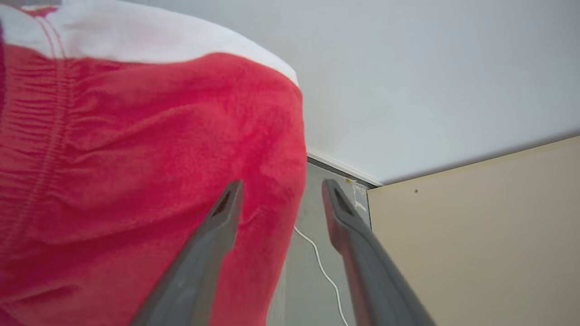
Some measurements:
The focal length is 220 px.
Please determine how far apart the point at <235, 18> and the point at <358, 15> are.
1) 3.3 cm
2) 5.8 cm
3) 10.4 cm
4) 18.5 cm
4

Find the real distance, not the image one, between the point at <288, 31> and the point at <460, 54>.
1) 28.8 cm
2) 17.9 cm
1

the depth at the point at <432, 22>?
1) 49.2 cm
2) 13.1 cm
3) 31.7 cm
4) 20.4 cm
3

